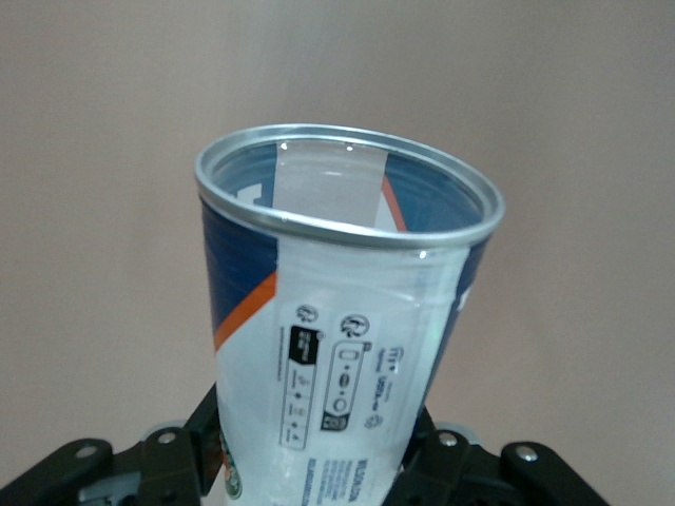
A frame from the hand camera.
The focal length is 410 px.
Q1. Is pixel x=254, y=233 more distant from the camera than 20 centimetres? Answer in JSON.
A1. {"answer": false}

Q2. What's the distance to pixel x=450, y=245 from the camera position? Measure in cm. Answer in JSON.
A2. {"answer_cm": 8.7}

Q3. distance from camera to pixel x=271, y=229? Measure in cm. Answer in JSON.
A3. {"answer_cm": 8.1}

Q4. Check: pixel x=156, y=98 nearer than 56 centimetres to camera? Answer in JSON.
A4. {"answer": true}

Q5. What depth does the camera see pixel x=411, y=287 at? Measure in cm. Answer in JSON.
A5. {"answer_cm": 8.8}

